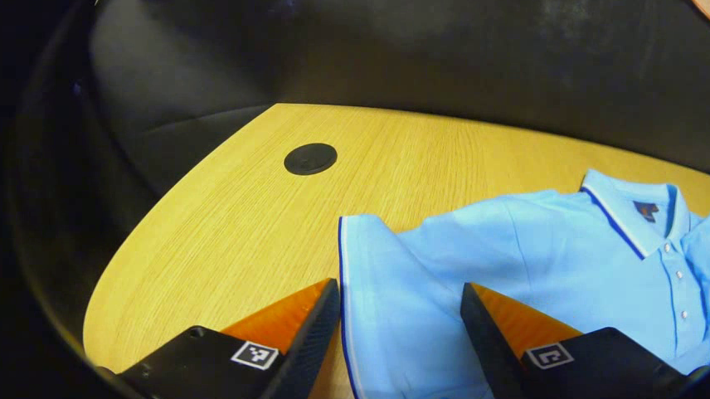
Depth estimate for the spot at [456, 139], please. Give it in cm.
24.8 cm

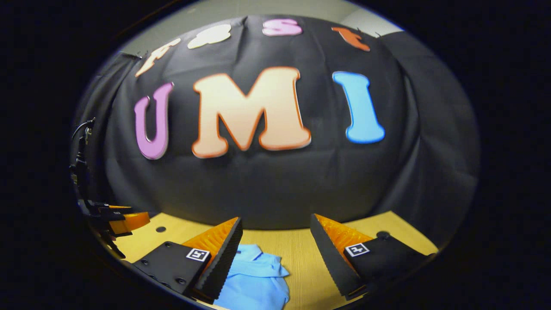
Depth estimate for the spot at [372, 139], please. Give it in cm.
37.9 cm

